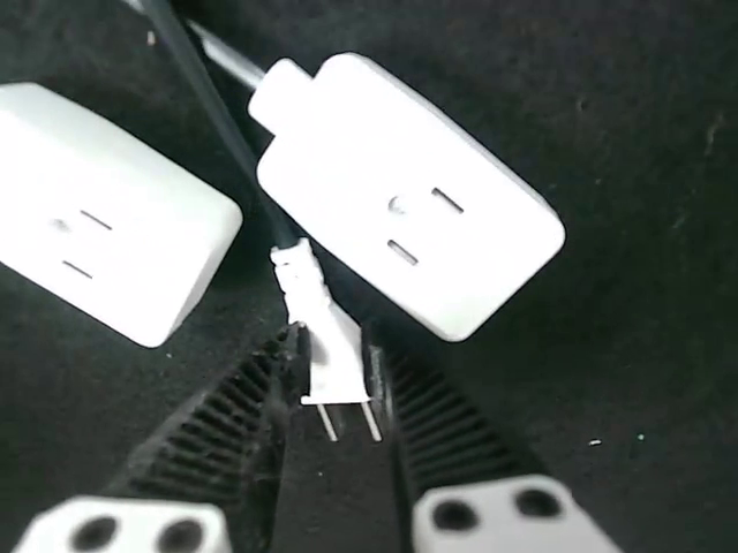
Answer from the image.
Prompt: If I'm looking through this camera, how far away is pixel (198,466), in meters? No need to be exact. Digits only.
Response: 0.09

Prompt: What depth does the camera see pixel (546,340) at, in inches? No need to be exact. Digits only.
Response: 5

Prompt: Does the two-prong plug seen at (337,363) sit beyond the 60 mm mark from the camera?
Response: yes

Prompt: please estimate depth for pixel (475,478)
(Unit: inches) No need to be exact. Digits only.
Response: 3

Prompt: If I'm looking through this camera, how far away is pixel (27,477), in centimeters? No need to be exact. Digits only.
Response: 16

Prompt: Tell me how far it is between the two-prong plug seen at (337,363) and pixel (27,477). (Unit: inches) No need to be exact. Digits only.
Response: 4

